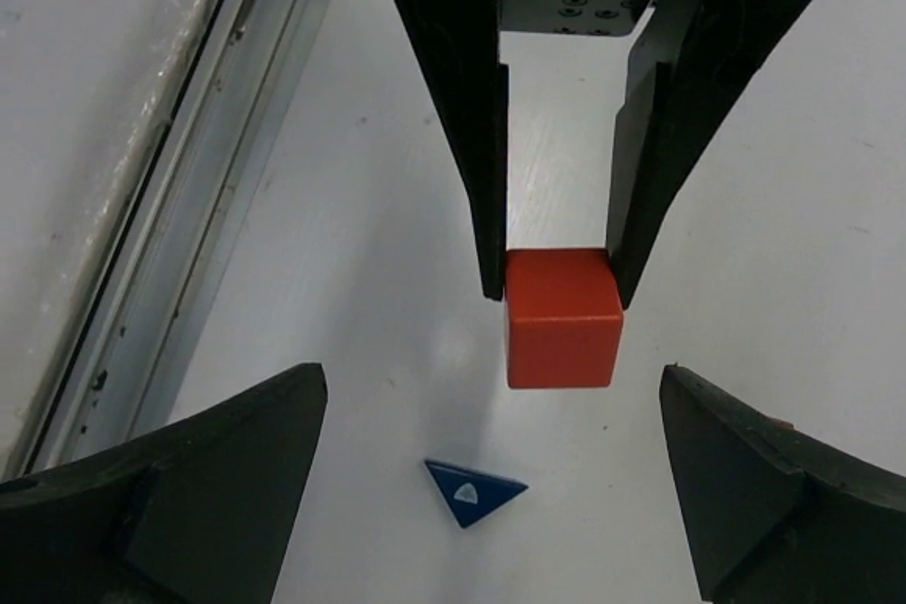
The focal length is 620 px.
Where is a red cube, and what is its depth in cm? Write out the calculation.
Pixel: (564, 305)
Edge pixels: (563, 250), (566, 388)
Span in the image = sqrt((566 - 563)**2 + (388 - 250)**2) = 138 px
Physical span ~ 3.9 cm
Distance = focal length * physical span / span in the image = 620 * 3.9 / 138 = 17.5 cm
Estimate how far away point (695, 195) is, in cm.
40.0
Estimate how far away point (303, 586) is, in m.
0.325
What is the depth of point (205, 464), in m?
0.093
